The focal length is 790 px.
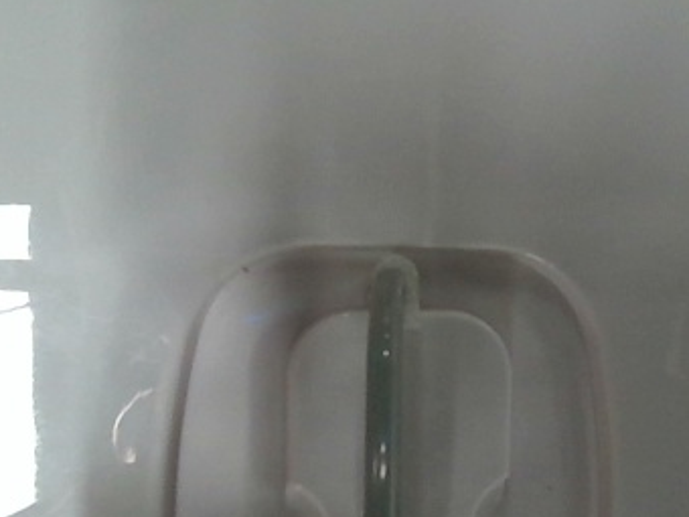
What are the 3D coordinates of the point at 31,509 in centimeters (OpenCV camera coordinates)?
(-7.4, 6.0, 19.5)

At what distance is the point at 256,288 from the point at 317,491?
0.176 ft

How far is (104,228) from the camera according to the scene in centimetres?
20.2

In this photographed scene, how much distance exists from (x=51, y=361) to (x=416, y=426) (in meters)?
0.092

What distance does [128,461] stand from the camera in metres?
0.198

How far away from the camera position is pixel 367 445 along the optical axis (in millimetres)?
159

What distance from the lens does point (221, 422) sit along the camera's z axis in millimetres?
200

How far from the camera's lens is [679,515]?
20.8 cm

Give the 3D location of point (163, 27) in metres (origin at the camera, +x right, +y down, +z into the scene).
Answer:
(-0.045, -0.058, 0.206)

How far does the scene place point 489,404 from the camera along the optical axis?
0.209m

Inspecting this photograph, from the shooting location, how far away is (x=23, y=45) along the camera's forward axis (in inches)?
7.81

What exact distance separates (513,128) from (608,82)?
0.100 feet

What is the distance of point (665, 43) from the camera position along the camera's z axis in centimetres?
21.4

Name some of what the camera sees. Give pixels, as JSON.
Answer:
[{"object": "clear handle", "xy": [384, 386]}]

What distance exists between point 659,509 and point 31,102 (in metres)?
0.195
